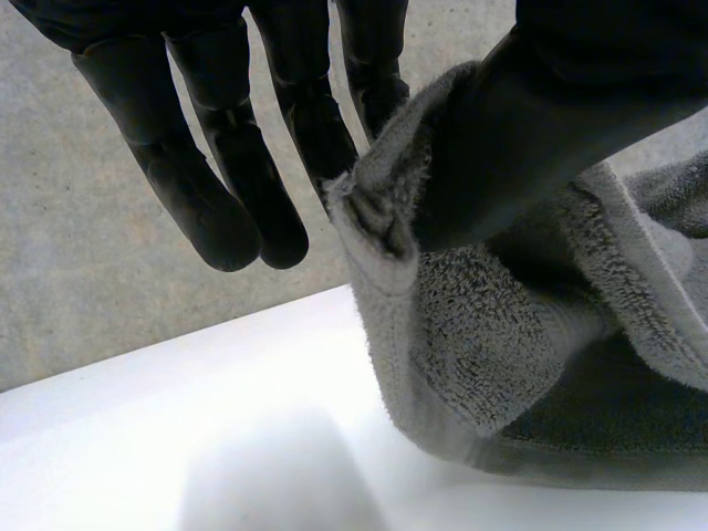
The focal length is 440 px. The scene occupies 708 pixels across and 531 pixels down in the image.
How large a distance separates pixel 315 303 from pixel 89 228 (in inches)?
11.68

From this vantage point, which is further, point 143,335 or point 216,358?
point 143,335

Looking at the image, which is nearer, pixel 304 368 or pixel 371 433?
pixel 371 433

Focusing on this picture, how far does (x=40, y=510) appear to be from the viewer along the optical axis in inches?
11.80

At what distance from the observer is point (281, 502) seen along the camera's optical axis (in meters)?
0.247

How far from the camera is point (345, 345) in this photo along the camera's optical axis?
1.425ft

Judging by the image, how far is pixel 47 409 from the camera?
456 millimetres

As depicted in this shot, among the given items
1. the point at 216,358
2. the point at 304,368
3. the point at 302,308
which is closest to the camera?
the point at 304,368

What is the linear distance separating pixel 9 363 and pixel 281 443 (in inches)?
17.50

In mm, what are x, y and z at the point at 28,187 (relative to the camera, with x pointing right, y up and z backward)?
(-384, 96, -505)

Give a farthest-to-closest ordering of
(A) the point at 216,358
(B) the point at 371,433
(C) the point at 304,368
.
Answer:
(A) the point at 216,358
(C) the point at 304,368
(B) the point at 371,433

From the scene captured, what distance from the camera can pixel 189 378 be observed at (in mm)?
444

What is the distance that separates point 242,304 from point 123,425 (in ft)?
0.802

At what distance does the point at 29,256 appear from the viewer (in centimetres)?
51.9

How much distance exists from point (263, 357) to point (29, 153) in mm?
366

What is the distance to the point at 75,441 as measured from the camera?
0.377 metres

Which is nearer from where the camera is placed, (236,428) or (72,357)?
(236,428)

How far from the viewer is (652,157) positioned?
2.546ft

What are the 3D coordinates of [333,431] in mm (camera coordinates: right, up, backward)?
(-15, -114, -303)

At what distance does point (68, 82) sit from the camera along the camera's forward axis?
19.56 inches

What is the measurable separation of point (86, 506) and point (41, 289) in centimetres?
34.3

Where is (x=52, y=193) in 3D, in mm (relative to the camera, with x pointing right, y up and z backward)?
(-361, 91, -513)

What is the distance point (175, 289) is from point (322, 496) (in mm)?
411
